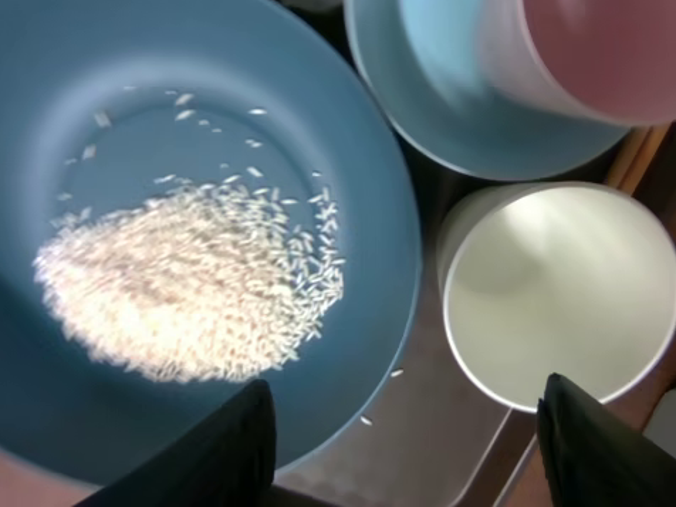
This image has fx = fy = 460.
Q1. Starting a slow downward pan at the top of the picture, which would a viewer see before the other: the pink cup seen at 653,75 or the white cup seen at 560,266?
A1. the pink cup

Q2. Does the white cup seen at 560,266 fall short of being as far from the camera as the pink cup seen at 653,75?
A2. no

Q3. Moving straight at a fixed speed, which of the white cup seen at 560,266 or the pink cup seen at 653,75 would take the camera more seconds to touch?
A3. the white cup

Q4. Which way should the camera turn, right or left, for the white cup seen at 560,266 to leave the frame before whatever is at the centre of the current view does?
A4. left

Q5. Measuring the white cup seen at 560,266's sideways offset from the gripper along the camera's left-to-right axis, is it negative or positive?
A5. positive

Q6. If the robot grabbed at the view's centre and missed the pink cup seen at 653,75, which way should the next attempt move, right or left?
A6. right

